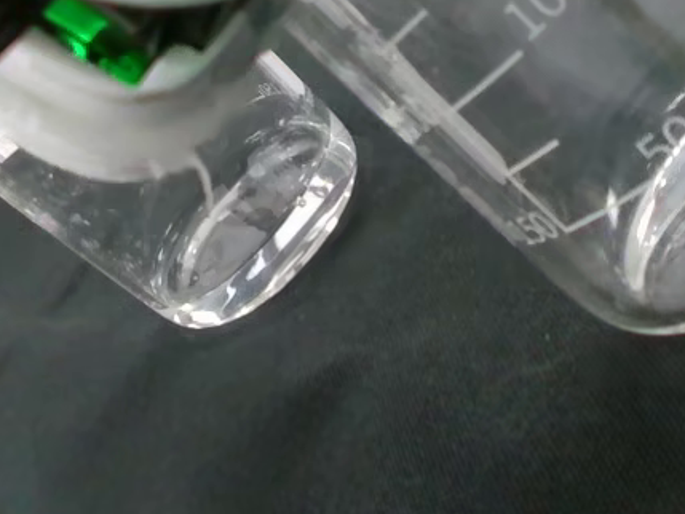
Depth estimate for the surface at (155, 294), please.
[A] 42.2 cm [B] 22.5 cm [C] 79.3 cm [D] 11.9 cm
Answer: B
Is the surface at (558, 454) nearer to the point the photo was taken from than the surface at (259, 476)?
[A] Yes [B] No
Answer: A
Which sits closer to the camera, the surface at (494, 476) or the surface at (74, 358), in this frame?
[A] the surface at (494, 476) [B] the surface at (74, 358)
Answer: A
